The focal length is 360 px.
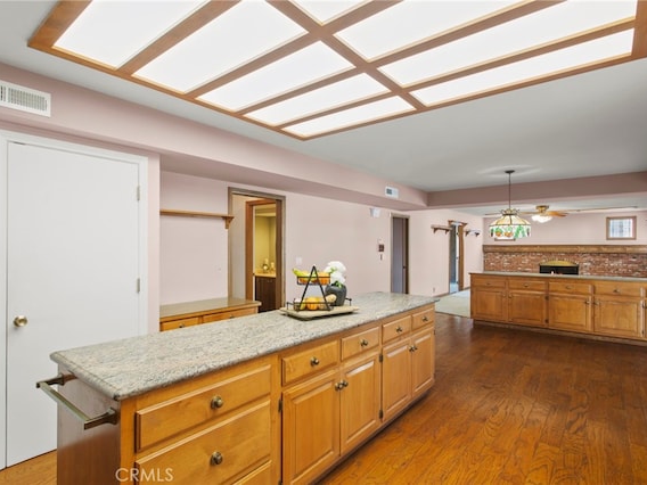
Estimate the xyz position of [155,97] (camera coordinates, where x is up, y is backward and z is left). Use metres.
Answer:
(1.01, -2.54, 1.16)

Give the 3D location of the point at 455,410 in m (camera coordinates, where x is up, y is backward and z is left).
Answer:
(-1.41, -2.97, -1.11)

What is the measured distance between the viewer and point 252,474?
163 cm

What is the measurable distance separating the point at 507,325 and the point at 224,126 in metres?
5.34

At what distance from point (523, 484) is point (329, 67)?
2636 millimetres

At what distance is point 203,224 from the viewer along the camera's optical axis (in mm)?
4064

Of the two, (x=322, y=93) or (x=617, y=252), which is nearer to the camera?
(x=322, y=93)

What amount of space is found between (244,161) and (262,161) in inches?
8.6

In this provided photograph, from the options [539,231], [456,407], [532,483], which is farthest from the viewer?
[539,231]

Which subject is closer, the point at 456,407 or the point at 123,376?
the point at 123,376

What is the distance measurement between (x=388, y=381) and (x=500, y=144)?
2.54 m

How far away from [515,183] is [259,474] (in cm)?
547

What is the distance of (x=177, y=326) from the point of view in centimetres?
325

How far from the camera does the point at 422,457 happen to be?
232cm

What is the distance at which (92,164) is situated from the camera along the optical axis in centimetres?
262

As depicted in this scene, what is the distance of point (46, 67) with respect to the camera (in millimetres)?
2172

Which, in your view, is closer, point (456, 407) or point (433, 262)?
point (456, 407)

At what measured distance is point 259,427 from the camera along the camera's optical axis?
5.43 ft

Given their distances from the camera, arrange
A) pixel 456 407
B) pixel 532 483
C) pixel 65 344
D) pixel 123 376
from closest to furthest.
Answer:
1. pixel 123 376
2. pixel 532 483
3. pixel 65 344
4. pixel 456 407

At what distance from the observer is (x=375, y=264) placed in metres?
6.75

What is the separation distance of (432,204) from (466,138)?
3.27m

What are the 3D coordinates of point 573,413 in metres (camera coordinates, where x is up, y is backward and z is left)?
(-1.41, -2.85, -2.06)

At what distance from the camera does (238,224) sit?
5.11m
